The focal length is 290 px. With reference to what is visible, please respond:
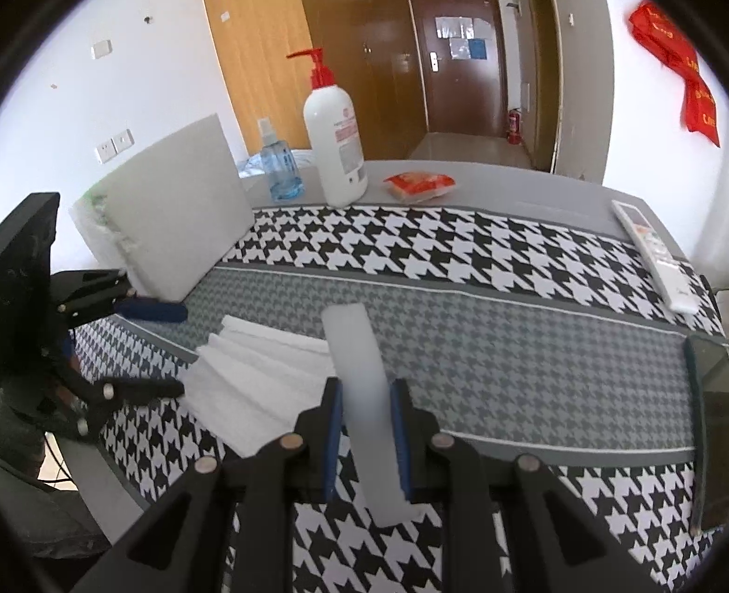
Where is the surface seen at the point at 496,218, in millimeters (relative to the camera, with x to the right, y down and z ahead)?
(139, -84, 272)

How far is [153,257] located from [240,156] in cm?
153.2

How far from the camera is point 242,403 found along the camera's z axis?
169 mm

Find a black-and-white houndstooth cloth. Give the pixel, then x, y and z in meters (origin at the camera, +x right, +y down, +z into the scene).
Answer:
(412, 248), at (0.043, -0.043, 0.254)

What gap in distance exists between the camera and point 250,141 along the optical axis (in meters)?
1.415

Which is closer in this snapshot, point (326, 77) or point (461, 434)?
point (461, 434)

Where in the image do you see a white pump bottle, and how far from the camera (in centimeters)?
(337, 144), 28.1 centimeters

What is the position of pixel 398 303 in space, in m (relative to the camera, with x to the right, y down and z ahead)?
(0.025, 0.005, 0.210)

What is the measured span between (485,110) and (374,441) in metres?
3.821

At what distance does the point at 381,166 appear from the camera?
41.7cm

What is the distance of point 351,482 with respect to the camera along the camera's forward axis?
0.411 feet

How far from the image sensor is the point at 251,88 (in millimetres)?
1142

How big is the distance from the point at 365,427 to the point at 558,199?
1.173 ft

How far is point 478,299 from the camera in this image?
0.651 feet

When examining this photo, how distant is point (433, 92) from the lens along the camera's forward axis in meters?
2.793

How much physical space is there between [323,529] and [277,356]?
0.387 ft

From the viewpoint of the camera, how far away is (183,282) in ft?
0.859

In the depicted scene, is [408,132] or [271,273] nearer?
[271,273]

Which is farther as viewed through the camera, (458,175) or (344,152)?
(458,175)
